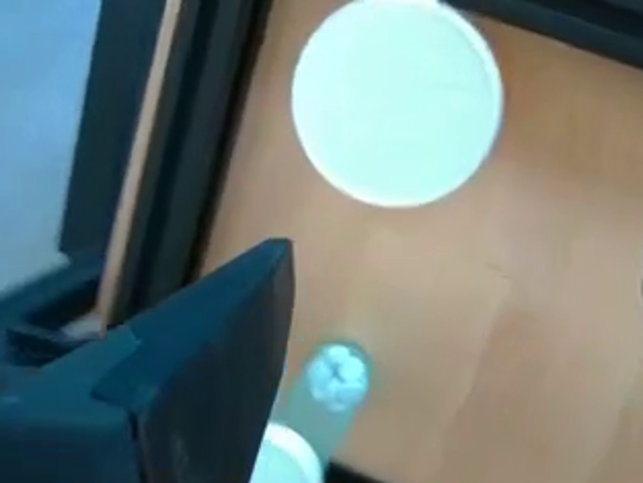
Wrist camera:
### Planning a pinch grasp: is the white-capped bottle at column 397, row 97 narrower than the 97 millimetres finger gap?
Yes.

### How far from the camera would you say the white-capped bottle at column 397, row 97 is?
About 13.7 centimetres from the camera.

